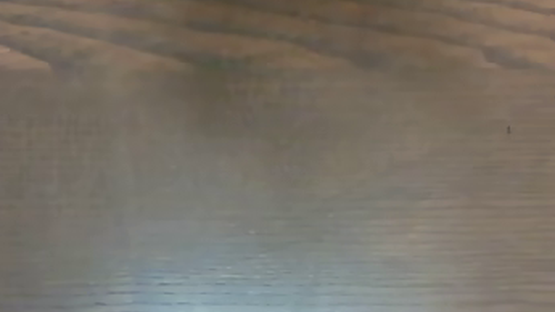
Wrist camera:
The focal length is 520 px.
how far away is the point at (357, 135) from the point at (160, 225)
Use cm. Format: JSON

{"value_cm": 12.1}

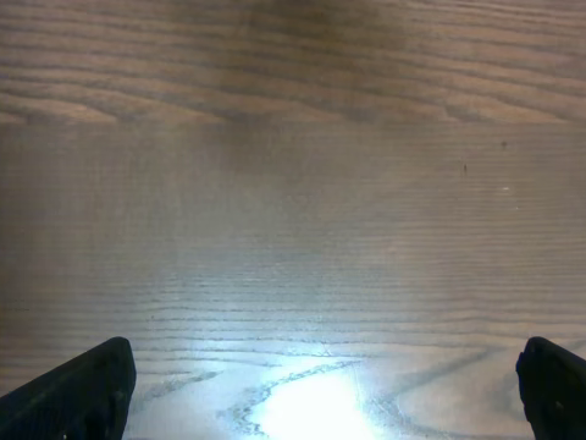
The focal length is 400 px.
how far away is the point at (310, 75) from the point at (582, 315)
Use cm. Format: JSON

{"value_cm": 29.5}

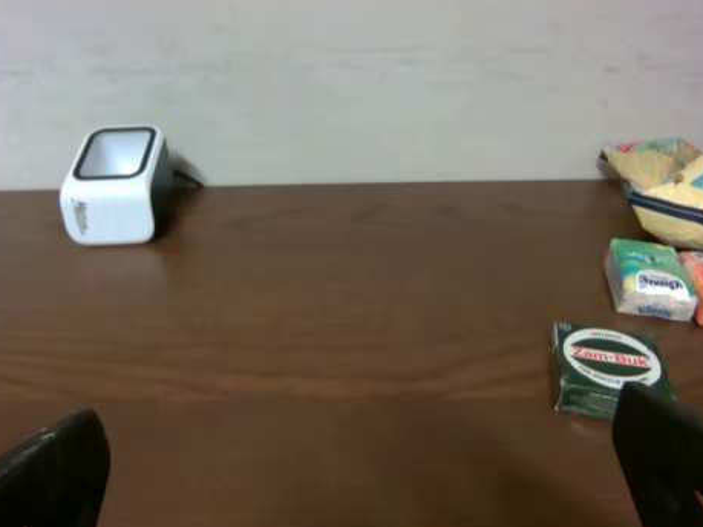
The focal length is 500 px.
how far away is the point at (54, 193) from the point at (314, 320)
Use cm. Format: JSON

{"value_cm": 43.3}

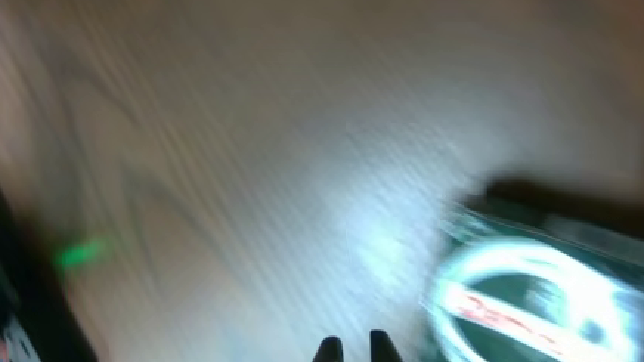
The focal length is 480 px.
how far away is the point at (307, 225) from the point at (107, 181)
Use cm. Format: JSON

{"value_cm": 15.5}

